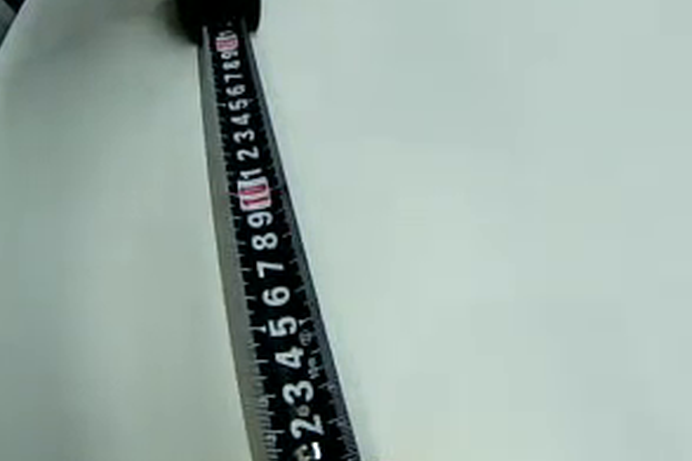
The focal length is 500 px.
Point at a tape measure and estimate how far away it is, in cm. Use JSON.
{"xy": [285, 370], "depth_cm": 13.2}
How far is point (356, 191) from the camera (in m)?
0.185
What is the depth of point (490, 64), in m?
0.231
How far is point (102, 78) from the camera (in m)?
0.233
